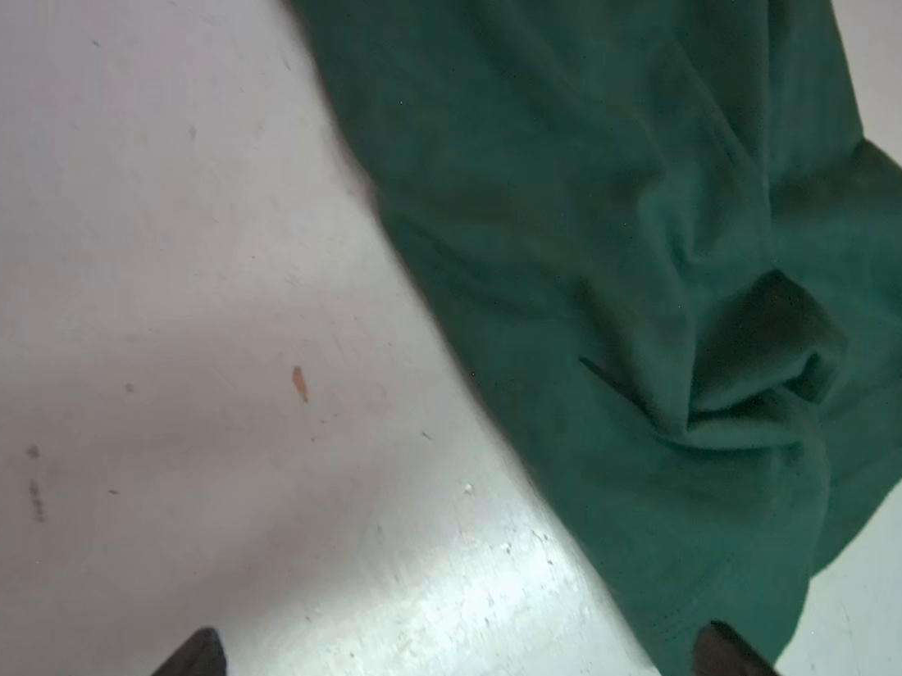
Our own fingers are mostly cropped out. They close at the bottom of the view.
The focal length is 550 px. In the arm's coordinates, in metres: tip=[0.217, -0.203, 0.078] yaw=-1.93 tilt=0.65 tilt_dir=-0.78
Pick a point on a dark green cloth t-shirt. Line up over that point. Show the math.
Dark green cloth t-shirt: at (599, 167)
Where the gripper would land: (374, 568)
Error right in the image: about 0.068 m
Error up in the image: about 0.115 m
Image right, in the arm's axes = (cos(yaw), sin(yaw)) = (cos(-1.93), sin(-1.93)) = (-0.352, -0.936)
Image up, in the arm's axes = (-sin(yaw), cos(yaw)) = (0.936, -0.352)
Move = error right * image right + error up * image up = 0.068 * (-0.352, -0.936) + 0.115 * (0.936, -0.352) = (0.084, -0.104) m
New position = tip + move = (0.217, -0.203) + (0.084, -0.104) = (0.301, -0.307) m
Distance to move = sqrt(0.084^2 + (-0.104)^2) = 0.134 m
Already lined up (within 0.02 m)? 0.134 >= 0.02, so no
